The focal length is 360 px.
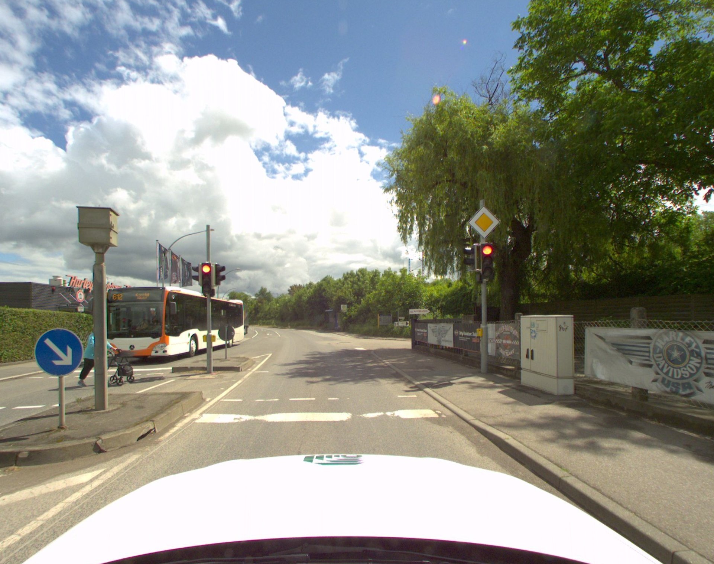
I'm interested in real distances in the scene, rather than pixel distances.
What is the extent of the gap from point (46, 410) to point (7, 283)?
25162 millimetres

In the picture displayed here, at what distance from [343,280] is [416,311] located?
2394 centimetres

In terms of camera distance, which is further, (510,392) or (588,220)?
(588,220)

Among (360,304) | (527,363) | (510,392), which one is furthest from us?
(360,304)

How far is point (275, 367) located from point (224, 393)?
4.16 meters

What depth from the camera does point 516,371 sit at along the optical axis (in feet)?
26.7

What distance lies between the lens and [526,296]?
21748mm

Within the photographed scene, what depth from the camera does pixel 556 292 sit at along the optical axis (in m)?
21.6

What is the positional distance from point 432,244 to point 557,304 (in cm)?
673

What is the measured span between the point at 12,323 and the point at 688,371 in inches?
714

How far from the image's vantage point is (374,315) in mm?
40630

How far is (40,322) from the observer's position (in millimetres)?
13433

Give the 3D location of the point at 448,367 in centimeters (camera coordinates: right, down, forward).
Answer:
(259, 243, 1040)

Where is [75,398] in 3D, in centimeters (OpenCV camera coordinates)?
(-582, 236, 679)

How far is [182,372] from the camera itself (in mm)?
9893

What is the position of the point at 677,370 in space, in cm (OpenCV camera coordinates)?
(389, 110, 467)

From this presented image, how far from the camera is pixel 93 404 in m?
5.35

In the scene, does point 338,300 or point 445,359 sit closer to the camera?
point 445,359

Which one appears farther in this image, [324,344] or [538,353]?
[324,344]

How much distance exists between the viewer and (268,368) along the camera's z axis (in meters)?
10.9

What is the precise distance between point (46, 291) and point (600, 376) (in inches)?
1273

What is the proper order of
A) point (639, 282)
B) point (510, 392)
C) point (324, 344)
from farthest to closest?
point (324, 344) → point (639, 282) → point (510, 392)

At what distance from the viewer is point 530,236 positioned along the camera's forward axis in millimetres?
19290
